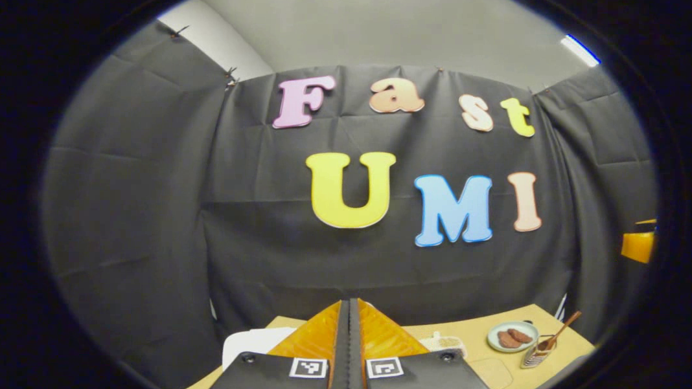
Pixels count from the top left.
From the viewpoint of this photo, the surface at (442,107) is 88 centimeters away.
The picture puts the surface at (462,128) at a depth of 85 centimeters.
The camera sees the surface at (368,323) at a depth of 9 centimeters.
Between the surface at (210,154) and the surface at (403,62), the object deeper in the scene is the surface at (403,62).
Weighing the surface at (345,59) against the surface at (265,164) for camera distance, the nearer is the surface at (265,164).
